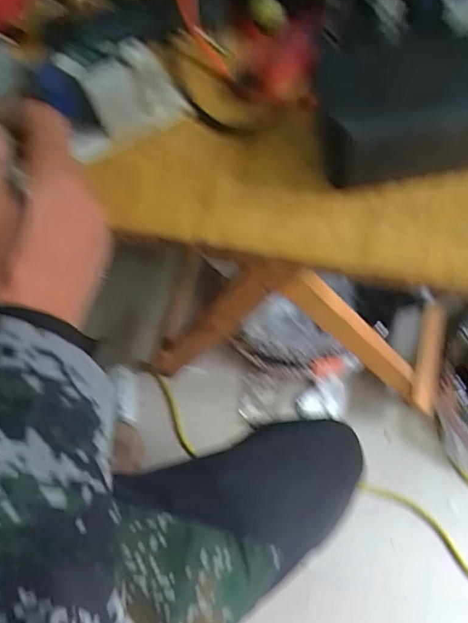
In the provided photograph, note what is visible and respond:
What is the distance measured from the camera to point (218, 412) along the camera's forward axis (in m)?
0.910

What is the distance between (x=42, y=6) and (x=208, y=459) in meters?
0.389

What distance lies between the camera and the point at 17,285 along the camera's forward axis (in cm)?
33.6

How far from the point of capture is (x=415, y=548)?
2.298 feet

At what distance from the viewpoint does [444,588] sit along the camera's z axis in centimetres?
64.9

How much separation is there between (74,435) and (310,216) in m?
0.222

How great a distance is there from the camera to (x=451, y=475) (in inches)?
29.61

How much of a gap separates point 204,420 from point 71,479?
25.21 inches

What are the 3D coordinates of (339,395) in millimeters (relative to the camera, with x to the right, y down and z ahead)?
(196, 160, 862)

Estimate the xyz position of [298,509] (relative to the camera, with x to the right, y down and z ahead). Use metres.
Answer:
(0.064, 0.203, 0.454)

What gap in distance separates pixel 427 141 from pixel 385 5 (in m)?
0.109

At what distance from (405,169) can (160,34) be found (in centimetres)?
22.7

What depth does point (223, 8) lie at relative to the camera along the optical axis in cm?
49.0

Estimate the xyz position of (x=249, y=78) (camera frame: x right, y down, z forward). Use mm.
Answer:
(21, -164, 452)

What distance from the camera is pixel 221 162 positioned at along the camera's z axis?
0.429 metres

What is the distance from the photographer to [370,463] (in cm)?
82.2

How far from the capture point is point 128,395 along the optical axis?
0.847 meters

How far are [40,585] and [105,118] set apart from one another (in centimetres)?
33.0
